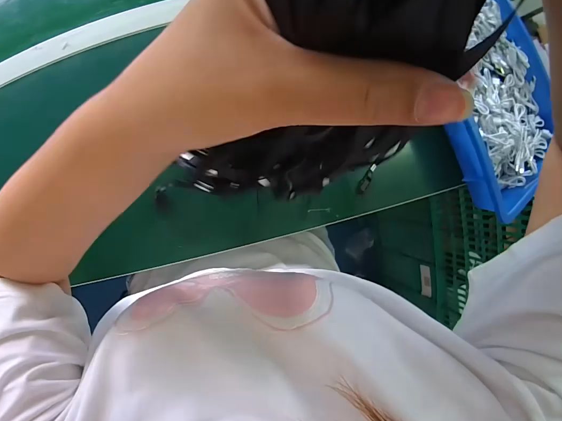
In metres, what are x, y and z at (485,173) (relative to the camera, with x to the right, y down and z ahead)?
(0.278, -0.049, 0.379)

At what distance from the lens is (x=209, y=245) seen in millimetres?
379

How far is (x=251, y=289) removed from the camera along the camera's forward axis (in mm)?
227

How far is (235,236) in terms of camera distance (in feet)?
1.264

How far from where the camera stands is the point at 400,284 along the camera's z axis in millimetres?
1055

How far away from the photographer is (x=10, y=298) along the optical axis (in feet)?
0.575

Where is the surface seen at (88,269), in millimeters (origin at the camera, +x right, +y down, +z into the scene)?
(-237, 73, 353)

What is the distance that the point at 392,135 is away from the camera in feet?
1.355

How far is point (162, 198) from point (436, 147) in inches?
15.20

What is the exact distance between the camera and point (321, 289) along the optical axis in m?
0.229

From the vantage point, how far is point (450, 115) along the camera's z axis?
8.5cm

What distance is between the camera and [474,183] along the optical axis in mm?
422

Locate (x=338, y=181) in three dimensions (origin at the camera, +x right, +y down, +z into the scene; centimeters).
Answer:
(7.2, -3.6, 40.4)
